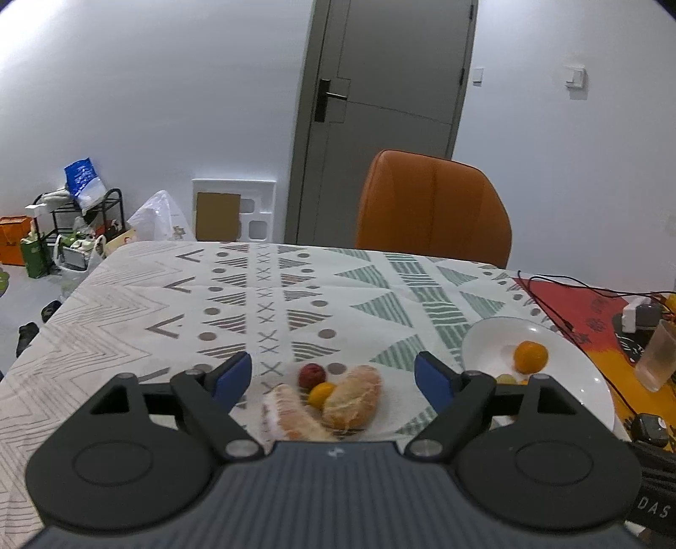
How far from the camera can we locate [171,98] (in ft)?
4.177

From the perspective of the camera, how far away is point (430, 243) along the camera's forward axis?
82.6cm

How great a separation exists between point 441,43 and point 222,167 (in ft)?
4.595

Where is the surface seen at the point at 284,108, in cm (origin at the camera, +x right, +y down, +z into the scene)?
(-25.8, -88.5, 141.5)

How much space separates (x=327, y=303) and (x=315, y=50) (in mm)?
1493

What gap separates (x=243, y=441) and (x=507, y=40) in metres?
1.741

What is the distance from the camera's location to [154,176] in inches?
57.87

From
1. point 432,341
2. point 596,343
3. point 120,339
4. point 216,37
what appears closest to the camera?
point 120,339

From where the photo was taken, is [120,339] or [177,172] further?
[177,172]

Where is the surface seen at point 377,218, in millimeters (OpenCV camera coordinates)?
(97, -143, 690)

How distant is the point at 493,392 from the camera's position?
8.5 cm

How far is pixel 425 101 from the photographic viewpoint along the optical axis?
57.79 inches

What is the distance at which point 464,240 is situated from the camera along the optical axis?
0.825 m

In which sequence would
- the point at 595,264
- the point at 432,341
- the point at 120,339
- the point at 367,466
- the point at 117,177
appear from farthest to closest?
the point at 117,177, the point at 595,264, the point at 432,341, the point at 120,339, the point at 367,466

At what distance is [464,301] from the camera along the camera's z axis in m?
0.437

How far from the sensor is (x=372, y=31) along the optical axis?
1.237 m

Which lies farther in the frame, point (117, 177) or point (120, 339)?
point (117, 177)

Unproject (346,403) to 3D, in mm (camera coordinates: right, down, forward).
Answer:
(9, 96, 236)

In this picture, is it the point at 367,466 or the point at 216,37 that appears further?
the point at 216,37

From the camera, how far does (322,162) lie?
5.227ft

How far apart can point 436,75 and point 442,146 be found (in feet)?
1.402

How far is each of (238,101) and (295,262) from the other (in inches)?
52.41

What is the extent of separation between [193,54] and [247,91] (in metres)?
0.382
